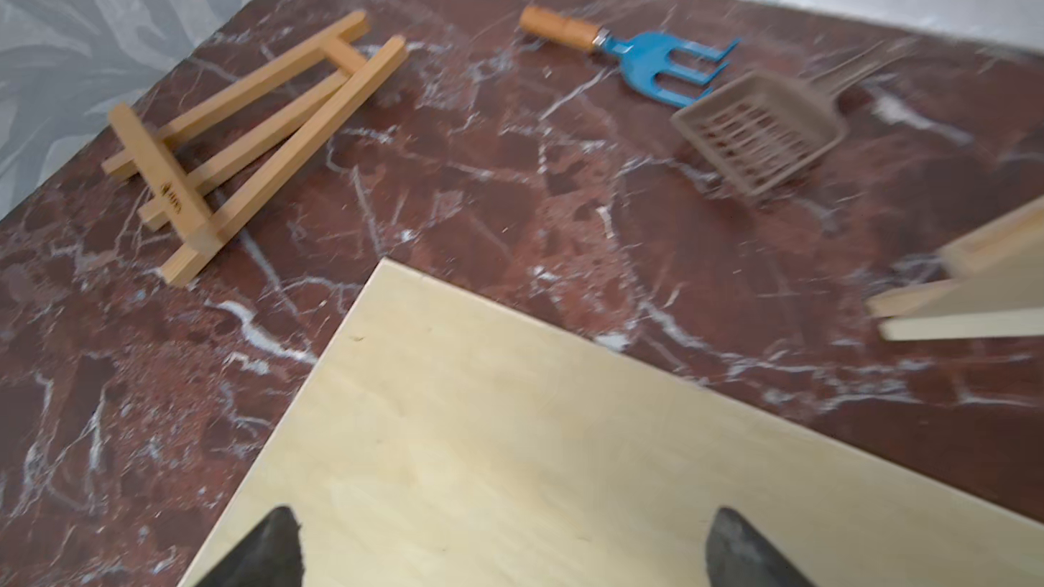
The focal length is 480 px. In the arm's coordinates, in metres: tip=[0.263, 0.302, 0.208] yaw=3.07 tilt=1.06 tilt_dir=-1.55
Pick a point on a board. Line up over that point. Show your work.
Board: at (502, 475)
Where the gripper would land: (554, 576)
Offset right in the picture ≈ -0.027 m
Offset up in the picture ≈ 0.045 m
Picture right, in the arm's axes = (cos(yaw), sin(yaw)) = (cos(3.07), sin(3.07)) = (-0.997, 0.072)
Picture up, in the arm's axes = (-sin(yaw), cos(yaw)) = (-0.072, -0.997)
Move = offset right · picture right + offset up · picture up = -0.027 · (-0.997, 0.072) + 0.045 · (-0.072, -0.997) = (0.024, -0.047) m
Target = tip + move = (0.263, 0.302) + (0.024, -0.047) = (0.287, 0.255) m
Distance to move = √(0.024² + (-0.047)²) = 0.053 m
Already lined up (within 0.02 m)? 0.053 ≥ 0.02, so no
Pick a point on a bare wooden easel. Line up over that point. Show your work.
Bare wooden easel: at (310, 118)
Where the gripper would land: (554, 576)
Offset right in the picture ≈ -0.194 m
Offset up in the picture ≈ 0.312 m
Picture right, in the arm's axes = (cos(yaw), sin(yaw)) = (cos(3.07), sin(3.07)) = (-0.997, 0.072)
Picture up, in the arm's axes = (-sin(yaw), cos(yaw)) = (-0.072, -0.997)
Move = offset right · picture right + offset up · picture up = -0.194 · (-0.997, 0.072) + 0.312 · (-0.072, -0.997) = (0.171, -0.325) m
Target = tip + move = (0.263, 0.302) + (0.171, -0.325) = (0.434, -0.023) m
Distance to move = √(0.171² + (-0.325)²) = 0.367 m
Already lined up (within 0.02 m)? 0.367 ≥ 0.02, so no
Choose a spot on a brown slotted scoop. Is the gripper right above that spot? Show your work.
Brown slotted scoop: at (766, 125)
Where the gripper would land: (554, 576)
Offset right in the picture ≈ 0.182 m
Offset up in the picture ≈ 0.285 m
Picture right, in the arm's axes = (cos(yaw), sin(yaw)) = (cos(3.07), sin(3.07)) = (-0.997, 0.072)
Picture up, in the arm's axes = (-sin(yaw), cos(yaw)) = (-0.072, -0.997)
Move = offset right · picture right + offset up · picture up = 0.182 · (-0.997, 0.072) + 0.285 · (-0.072, -0.997) = (-0.202, -0.271) m
Target = tip + move = (0.263, 0.302) + (-0.202, -0.271) = (0.061, 0.031) m
Distance to move = √((-0.202)² + (-0.271)²) = 0.338 m
Lined up (within 0.02 m)? 0.338 ≥ 0.02, so no
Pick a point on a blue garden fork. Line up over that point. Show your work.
Blue garden fork: at (646, 53)
Where the gripper would land: (554, 576)
Offset right in the picture ≈ 0.102 m
Offset up in the picture ≈ 0.375 m
Picture right, in the arm's axes = (cos(yaw), sin(yaw)) = (cos(3.07), sin(3.07)) = (-0.997, 0.072)
Picture up, in the arm's axes = (-sin(yaw), cos(yaw)) = (-0.072, -0.997)
Move = offset right · picture right + offset up · picture up = 0.102 · (-0.997, 0.072) + 0.375 · (-0.072, -0.997) = (-0.129, -0.367) m
Target = tip + move = (0.263, 0.302) + (-0.129, -0.367) = (0.134, -0.065) m
Distance to move = √((-0.129)² + (-0.367)²) = 0.389 m
Already lined up (within 0.02 m)? 0.389 ≥ 0.02, so no
